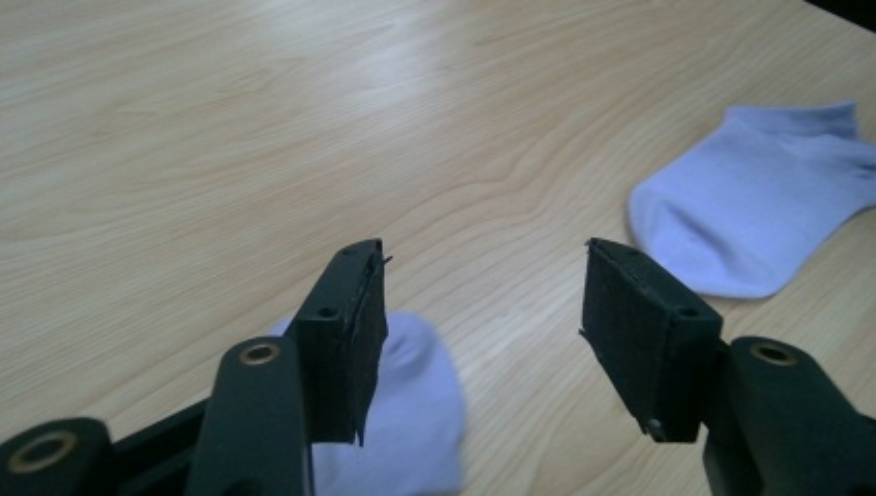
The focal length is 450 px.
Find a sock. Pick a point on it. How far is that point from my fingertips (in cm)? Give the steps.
Where the fingertips would meet: pixel (476, 278), depth ≈ 11.4 cm
Sock: pixel (742, 205), depth ≈ 24.0 cm
Ahead = object depth − fingertip depth = 24.0 − 11.4 = 12.6 cm
Right of the fingertips ≈ 15.4 cm
Down from the fingertips ≈ -3.1 cm
Total distance = √(ahead² + right² + down²) = √(12.6² + 15.4² + (-3.1)²) = 20.1 cm
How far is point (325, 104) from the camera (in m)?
0.272
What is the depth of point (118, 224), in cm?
21.7
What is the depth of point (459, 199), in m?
0.236
